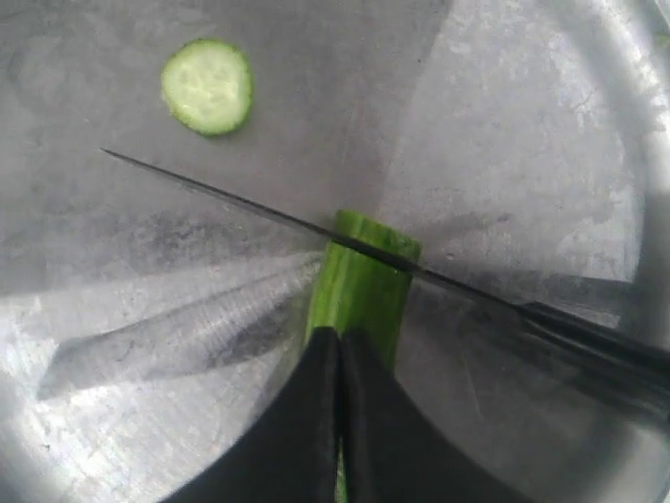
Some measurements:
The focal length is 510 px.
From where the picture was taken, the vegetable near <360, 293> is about 13.4 cm away.
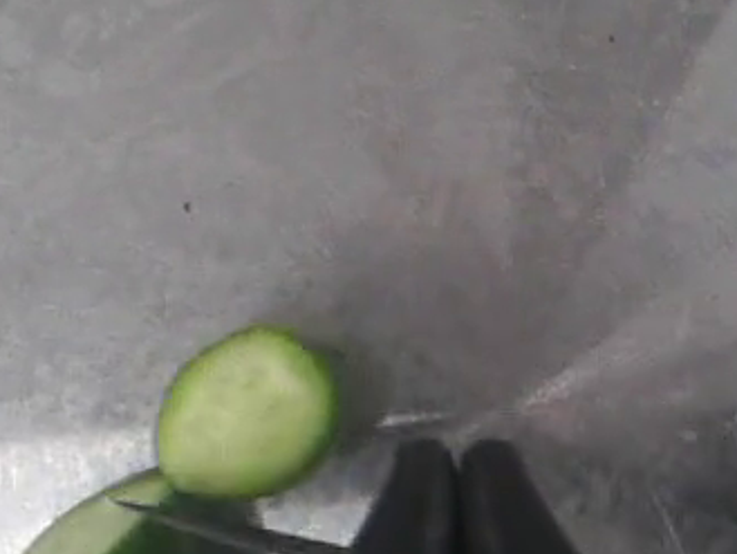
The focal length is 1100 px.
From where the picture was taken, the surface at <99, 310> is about 16.6 cm away.
